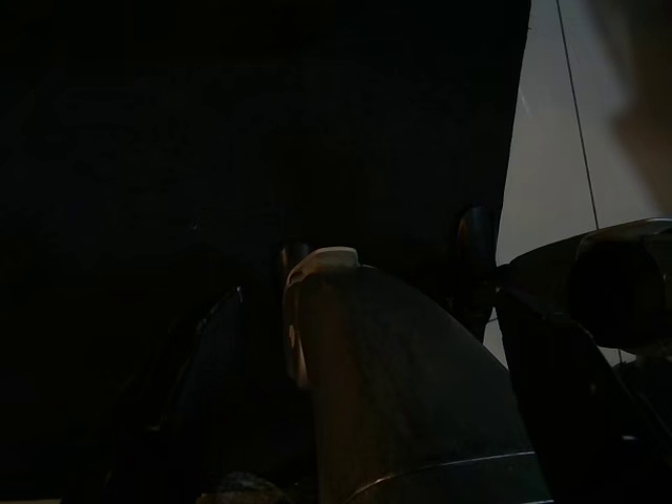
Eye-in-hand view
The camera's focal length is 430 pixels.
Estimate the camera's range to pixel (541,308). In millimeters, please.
about 92 millimeters

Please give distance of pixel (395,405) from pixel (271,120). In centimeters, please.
about 51.0 centimeters

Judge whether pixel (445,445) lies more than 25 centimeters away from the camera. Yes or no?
no

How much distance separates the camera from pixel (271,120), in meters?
about 0.571 meters

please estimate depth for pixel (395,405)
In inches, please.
about 4.9 inches

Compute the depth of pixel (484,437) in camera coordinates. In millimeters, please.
about 112 millimeters

